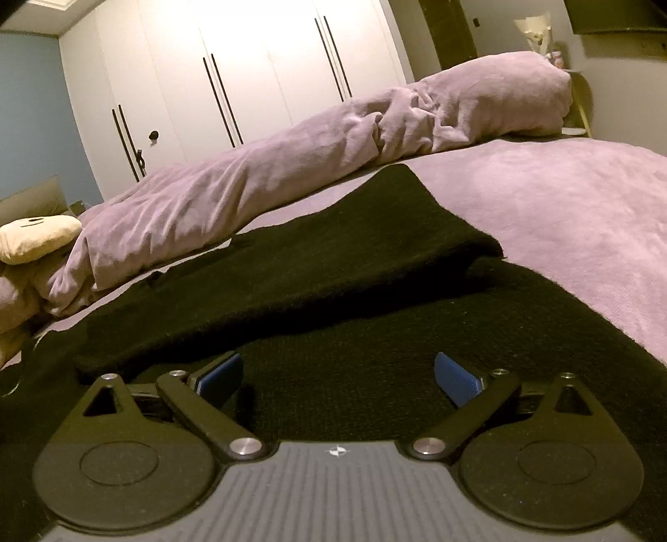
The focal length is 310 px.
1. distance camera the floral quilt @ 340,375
not in frame
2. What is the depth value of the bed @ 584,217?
20.8 cm
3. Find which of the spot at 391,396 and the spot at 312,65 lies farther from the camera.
the spot at 312,65
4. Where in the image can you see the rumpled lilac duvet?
292,146
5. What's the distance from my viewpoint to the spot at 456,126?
53.1 cm
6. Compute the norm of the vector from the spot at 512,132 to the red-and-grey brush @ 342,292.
can't see any red-and-grey brush
